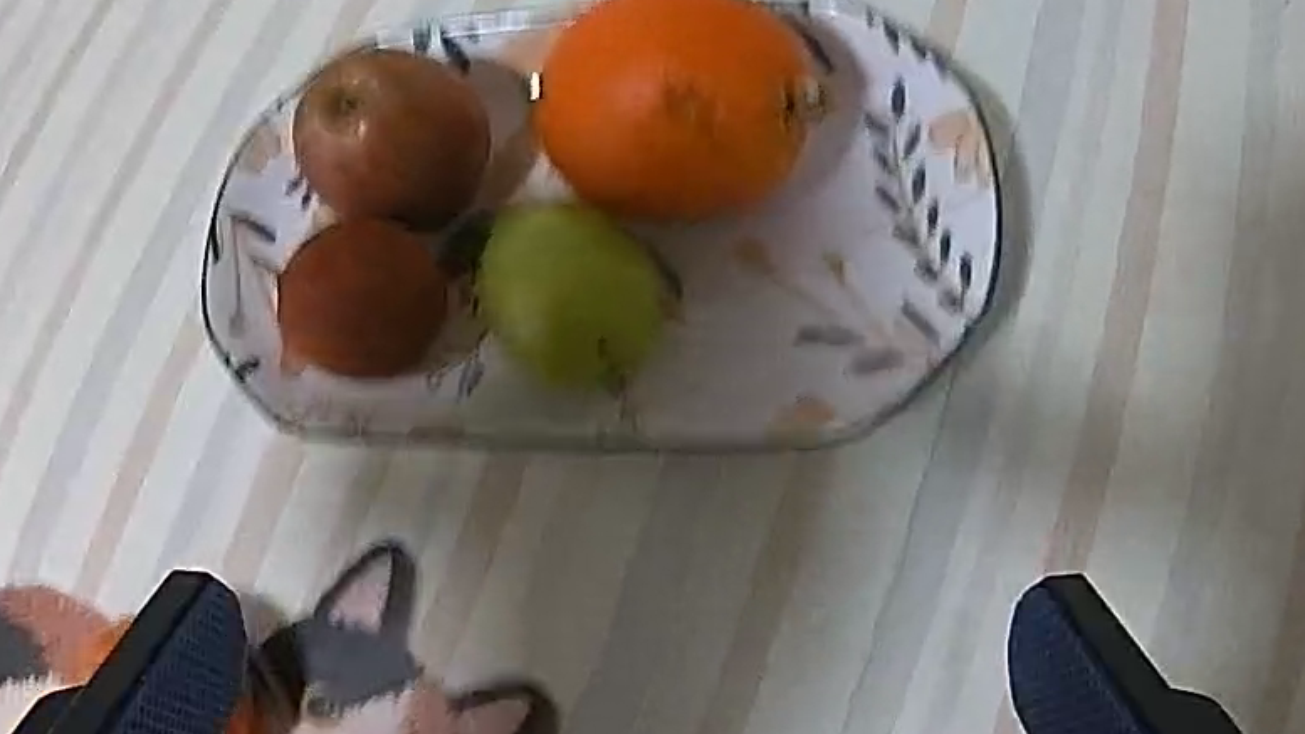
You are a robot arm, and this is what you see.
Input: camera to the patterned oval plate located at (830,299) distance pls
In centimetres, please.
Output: That's 33 cm.
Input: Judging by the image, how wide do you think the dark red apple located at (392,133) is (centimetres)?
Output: About 7 cm.
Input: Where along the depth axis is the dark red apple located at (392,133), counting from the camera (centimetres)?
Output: 32 cm from the camera.
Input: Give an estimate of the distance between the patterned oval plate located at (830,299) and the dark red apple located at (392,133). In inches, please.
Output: It's about 6 in.
